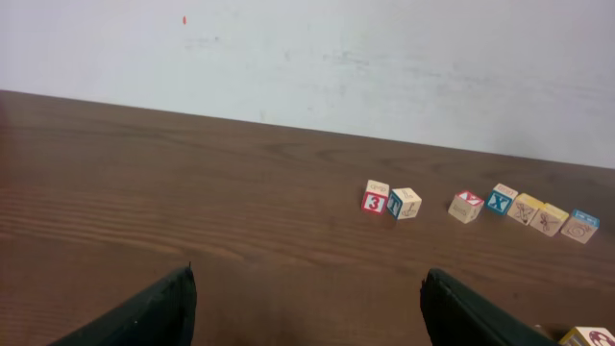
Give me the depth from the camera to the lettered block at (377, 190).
0.405 m
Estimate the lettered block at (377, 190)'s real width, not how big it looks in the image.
0.030 m
